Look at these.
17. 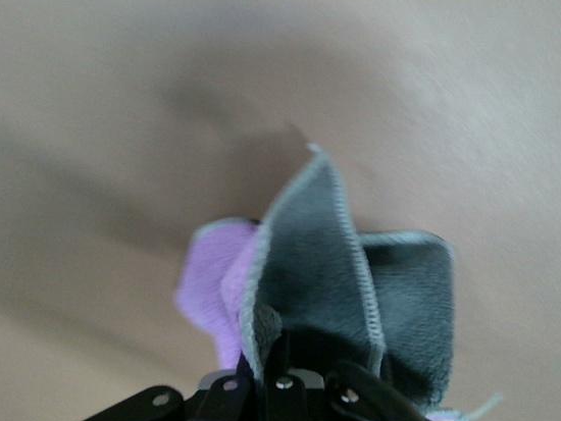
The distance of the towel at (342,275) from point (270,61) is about 4.0in.
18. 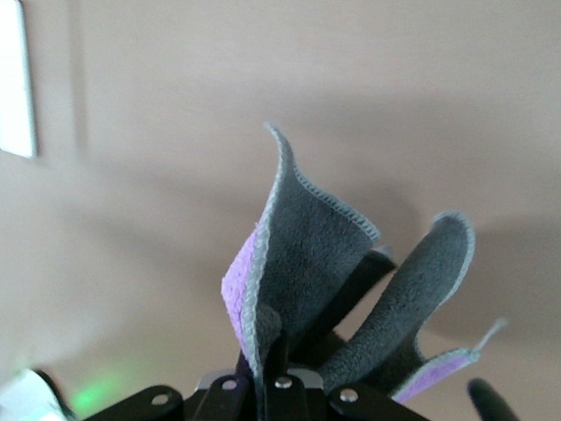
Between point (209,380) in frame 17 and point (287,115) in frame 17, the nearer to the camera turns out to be point (209,380) in frame 17.
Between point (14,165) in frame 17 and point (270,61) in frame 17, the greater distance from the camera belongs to point (14,165) in frame 17.
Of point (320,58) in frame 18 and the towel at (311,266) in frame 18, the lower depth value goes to the towel at (311,266) in frame 18.
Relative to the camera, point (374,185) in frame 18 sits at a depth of 13.8in.
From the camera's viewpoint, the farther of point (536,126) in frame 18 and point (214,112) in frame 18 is point (214,112) in frame 18.
